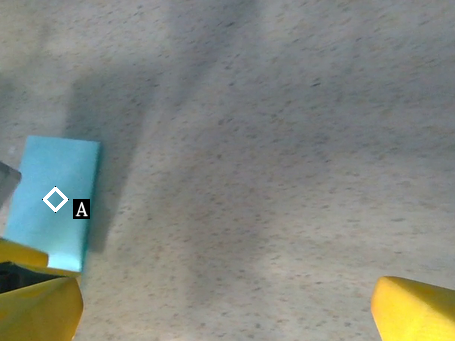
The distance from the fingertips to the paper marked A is 27 cm.
